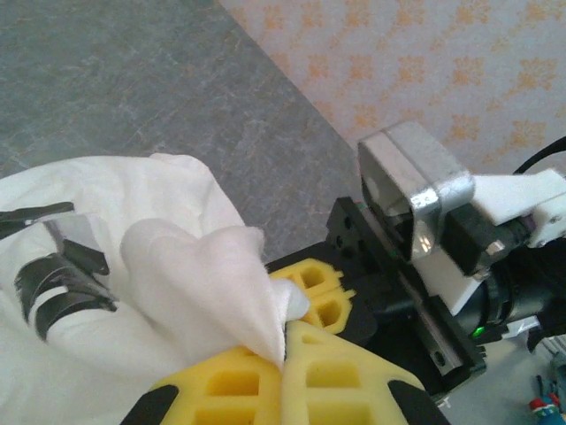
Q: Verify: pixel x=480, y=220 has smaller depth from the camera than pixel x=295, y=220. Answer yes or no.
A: Yes
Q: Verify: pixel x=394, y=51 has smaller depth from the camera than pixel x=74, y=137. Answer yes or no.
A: No
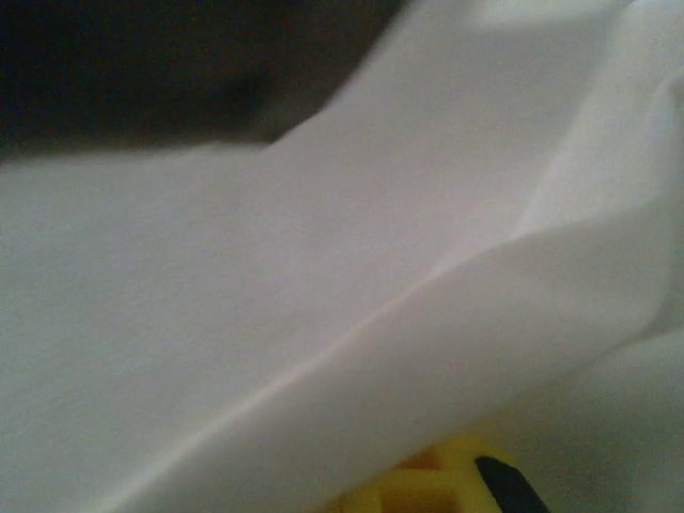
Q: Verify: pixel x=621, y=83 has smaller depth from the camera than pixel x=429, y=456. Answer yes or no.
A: No
